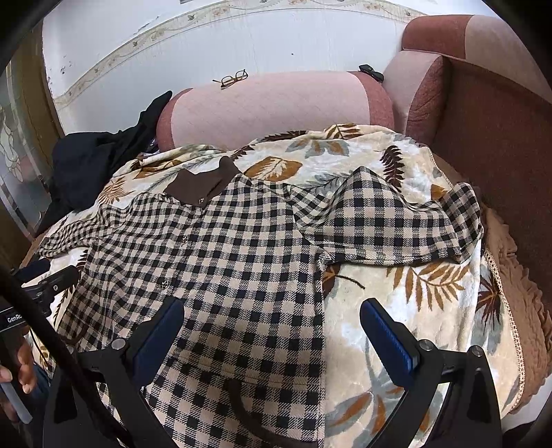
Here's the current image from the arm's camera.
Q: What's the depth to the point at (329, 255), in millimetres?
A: 253mm from the camera.
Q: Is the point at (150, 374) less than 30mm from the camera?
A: Nope
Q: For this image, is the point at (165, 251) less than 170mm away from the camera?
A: Nope
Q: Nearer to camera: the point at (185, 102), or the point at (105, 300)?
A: the point at (105, 300)
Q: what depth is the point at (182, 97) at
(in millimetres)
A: Close to 578mm.
